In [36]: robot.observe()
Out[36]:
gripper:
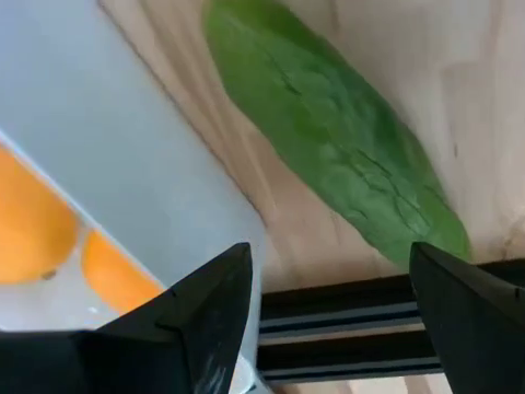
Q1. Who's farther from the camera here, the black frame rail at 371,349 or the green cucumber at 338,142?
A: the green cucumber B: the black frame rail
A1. B: the black frame rail

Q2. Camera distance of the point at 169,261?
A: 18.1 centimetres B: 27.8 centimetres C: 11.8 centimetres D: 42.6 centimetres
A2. C: 11.8 centimetres

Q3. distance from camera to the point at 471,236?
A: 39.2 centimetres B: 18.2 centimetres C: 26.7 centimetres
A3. B: 18.2 centimetres

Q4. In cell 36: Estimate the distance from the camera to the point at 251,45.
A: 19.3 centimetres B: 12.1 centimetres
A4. B: 12.1 centimetres

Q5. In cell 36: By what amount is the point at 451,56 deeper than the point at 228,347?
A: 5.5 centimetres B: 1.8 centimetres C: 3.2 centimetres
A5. A: 5.5 centimetres

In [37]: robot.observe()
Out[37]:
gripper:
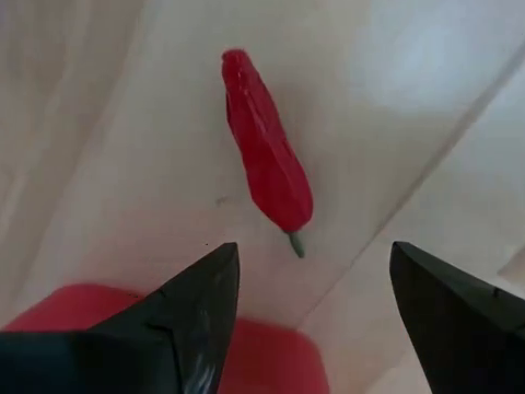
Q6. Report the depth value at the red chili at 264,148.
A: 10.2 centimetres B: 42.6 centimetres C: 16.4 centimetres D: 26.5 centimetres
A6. A: 10.2 centimetres

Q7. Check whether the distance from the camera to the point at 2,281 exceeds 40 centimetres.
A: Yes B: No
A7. B: No

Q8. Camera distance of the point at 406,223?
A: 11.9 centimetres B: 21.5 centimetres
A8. A: 11.9 centimetres

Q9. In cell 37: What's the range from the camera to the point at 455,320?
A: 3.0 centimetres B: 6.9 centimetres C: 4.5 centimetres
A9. B: 6.9 centimetres

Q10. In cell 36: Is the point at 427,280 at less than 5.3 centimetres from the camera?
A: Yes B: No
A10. B: No

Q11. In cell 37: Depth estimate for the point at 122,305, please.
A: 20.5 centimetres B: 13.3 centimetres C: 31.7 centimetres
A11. B: 13.3 centimetres

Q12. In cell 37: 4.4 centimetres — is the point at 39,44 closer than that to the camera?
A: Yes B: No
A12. B: No

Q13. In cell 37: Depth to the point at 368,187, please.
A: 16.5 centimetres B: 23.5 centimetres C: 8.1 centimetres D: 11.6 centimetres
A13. D: 11.6 centimetres

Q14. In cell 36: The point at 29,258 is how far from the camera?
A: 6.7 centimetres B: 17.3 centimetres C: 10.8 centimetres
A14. B: 17.3 centimetres

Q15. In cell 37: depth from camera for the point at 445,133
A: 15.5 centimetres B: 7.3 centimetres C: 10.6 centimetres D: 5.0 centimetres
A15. C: 10.6 centimetres

